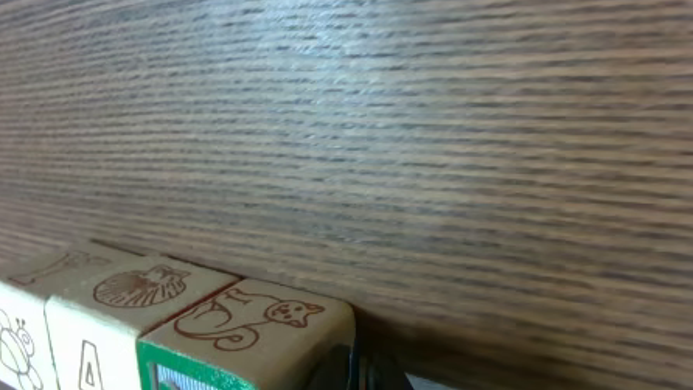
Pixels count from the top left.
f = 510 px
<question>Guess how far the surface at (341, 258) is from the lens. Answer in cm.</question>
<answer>around 10 cm</answer>
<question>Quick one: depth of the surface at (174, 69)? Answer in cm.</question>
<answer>around 11 cm</answer>
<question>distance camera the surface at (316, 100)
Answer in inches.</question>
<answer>around 4 in</answer>
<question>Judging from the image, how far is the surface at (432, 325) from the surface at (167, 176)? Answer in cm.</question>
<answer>around 7 cm</answer>
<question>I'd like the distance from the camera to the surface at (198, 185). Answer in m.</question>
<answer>around 0.12 m</answer>
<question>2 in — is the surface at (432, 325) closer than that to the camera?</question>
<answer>no</answer>
